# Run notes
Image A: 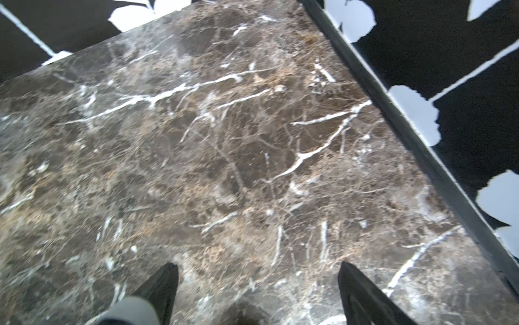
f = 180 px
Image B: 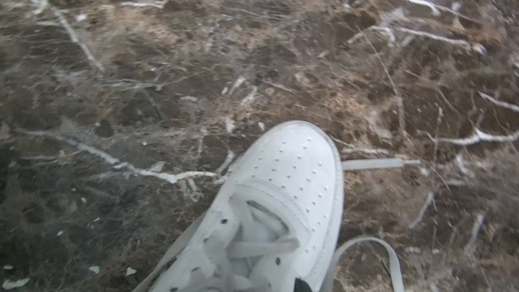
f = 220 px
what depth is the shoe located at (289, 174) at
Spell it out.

Fifteen centimetres.

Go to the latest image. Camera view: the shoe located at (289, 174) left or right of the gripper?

Right.

